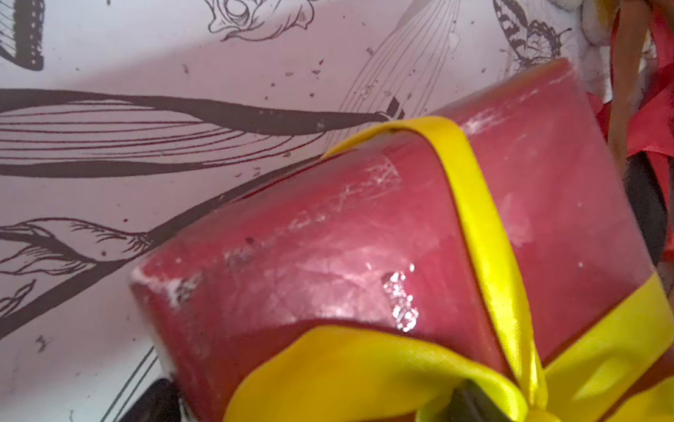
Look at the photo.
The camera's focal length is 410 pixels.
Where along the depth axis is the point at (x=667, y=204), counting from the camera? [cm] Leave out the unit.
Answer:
25.2
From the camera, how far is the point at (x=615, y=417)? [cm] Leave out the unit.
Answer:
11.8
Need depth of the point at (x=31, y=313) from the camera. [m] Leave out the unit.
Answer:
0.124
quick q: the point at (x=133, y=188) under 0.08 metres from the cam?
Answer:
no
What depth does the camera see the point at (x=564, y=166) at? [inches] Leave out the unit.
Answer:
4.6
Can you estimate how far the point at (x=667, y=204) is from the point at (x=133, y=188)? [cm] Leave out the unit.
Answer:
28.8
